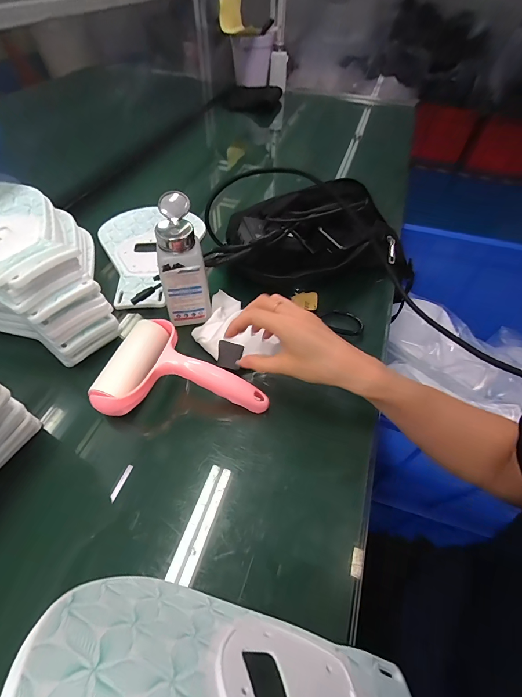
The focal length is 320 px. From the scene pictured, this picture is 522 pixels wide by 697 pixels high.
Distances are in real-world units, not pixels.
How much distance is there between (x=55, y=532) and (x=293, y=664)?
30.9cm

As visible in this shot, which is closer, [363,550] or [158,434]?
[363,550]

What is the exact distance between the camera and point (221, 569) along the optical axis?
10.62 inches

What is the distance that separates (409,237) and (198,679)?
0.772 metres

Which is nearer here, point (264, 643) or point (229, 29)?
point (264, 643)

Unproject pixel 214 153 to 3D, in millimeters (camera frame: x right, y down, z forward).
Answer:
(-192, -798, 1327)

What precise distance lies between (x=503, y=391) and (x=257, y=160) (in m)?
1.183

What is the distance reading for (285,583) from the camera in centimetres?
26.8

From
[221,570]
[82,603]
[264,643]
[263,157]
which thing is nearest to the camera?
[82,603]

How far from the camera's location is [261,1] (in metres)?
0.899

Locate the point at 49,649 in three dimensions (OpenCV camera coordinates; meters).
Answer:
(-0.093, 0.132, 0.142)

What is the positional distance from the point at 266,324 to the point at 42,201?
1.131 feet

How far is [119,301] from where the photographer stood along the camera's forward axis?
45.1 cm

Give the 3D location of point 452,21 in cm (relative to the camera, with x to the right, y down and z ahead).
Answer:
(111.8, -190.2, 188.7)

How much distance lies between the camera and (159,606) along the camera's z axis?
0.673 ft

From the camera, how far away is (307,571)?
0.891 ft

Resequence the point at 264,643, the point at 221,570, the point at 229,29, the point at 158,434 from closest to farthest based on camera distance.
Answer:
the point at 264,643 → the point at 221,570 → the point at 158,434 → the point at 229,29

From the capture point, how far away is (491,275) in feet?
2.339

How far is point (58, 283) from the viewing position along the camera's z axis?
316 mm

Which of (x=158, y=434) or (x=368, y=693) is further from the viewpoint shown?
(x=158, y=434)

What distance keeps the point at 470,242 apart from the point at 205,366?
2.129 feet

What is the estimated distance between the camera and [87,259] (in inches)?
17.52

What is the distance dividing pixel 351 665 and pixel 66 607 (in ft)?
0.621
